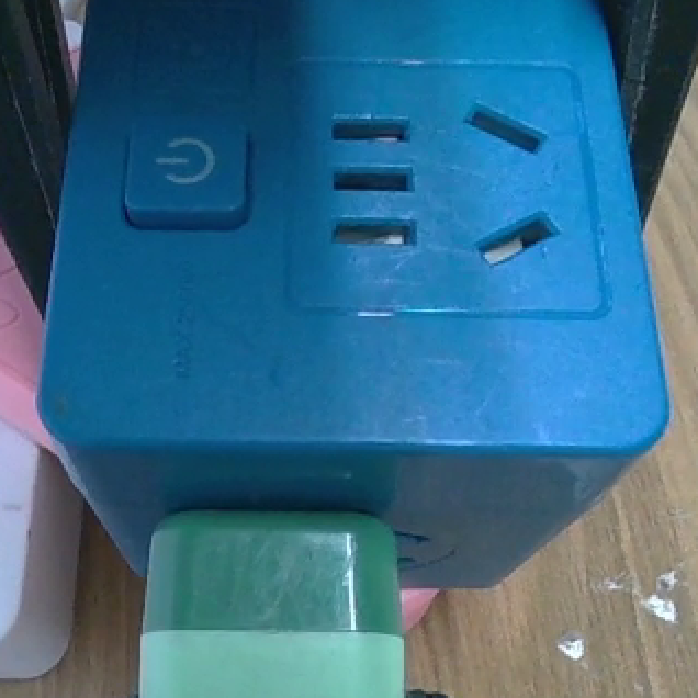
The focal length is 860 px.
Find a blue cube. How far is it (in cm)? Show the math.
Location: (350, 284)
Edges: (54, 277), (649, 282)
Size in the image = √((649 - 54)² + (282 - 277)²) = 595 px
Real size ≈ 5.7 cm
Distance = focal length · real size / size in the image = 860 · 5.7 / 595 = 8.2 cm
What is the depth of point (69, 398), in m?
0.078
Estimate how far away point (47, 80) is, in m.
0.094
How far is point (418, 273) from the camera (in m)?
0.082
